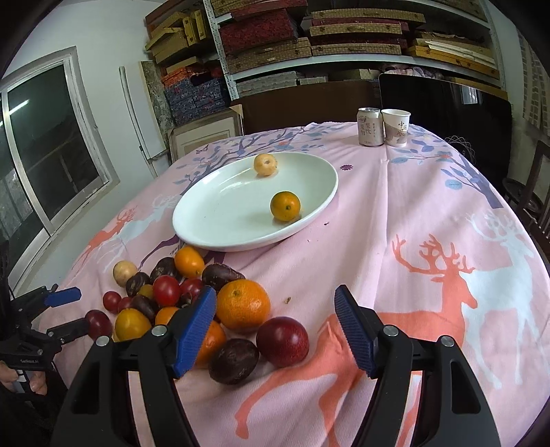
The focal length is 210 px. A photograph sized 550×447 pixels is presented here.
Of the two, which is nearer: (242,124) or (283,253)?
(283,253)

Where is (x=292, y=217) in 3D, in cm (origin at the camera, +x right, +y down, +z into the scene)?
(2.0, -2.1, 26.7)

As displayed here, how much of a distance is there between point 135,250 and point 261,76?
1.33 meters

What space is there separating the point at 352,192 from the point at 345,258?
13.3 cm

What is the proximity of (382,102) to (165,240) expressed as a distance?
117.6 cm

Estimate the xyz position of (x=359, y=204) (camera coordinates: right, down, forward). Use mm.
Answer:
(115, -41, 274)

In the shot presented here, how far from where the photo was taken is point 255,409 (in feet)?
0.37

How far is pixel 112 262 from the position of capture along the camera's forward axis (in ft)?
0.96

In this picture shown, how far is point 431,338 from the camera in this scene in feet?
0.39

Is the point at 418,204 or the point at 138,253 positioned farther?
the point at 138,253

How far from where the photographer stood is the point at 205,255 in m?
0.27

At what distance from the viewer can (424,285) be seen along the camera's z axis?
0.16 m

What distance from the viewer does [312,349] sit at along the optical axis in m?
0.14

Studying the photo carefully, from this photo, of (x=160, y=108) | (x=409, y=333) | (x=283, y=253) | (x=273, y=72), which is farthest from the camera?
(x=160, y=108)

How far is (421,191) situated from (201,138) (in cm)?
143.5

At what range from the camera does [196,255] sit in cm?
23.2

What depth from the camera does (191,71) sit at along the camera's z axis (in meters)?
1.19

